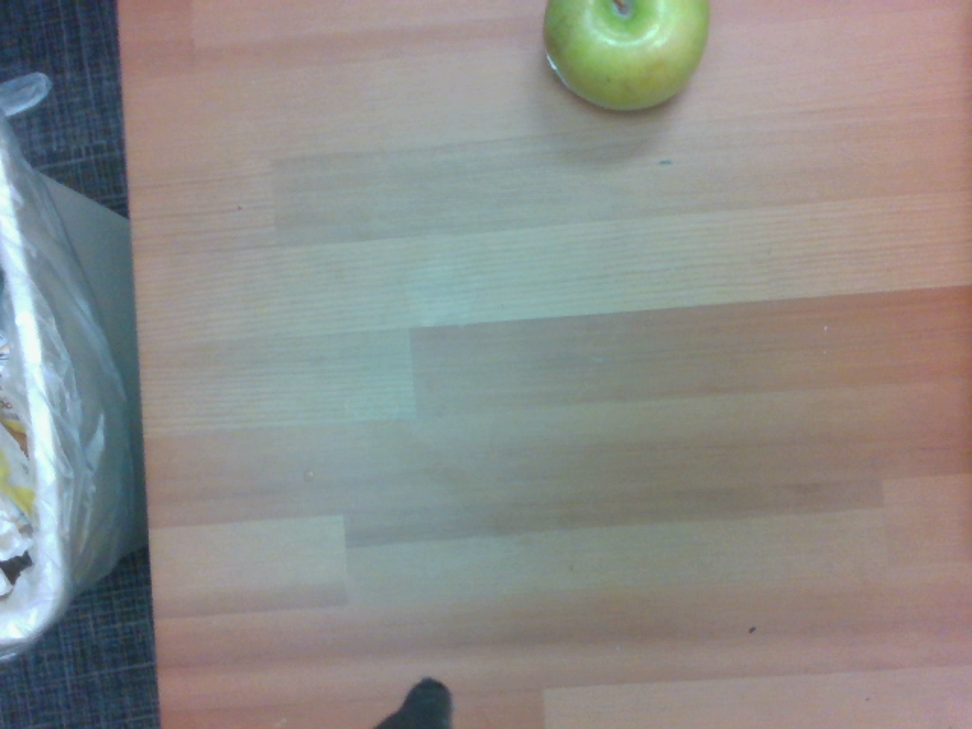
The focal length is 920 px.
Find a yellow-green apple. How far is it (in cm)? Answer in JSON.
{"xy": [626, 50], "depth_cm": 39.5}
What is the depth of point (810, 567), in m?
0.428
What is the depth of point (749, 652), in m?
0.427
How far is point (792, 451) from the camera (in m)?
0.430
